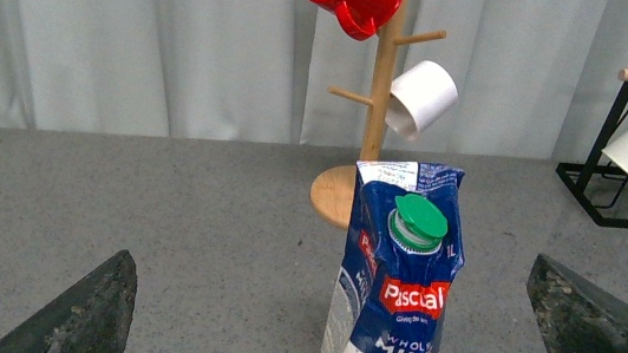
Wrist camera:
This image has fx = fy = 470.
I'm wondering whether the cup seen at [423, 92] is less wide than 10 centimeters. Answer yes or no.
yes
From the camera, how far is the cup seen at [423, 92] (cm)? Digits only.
51.1
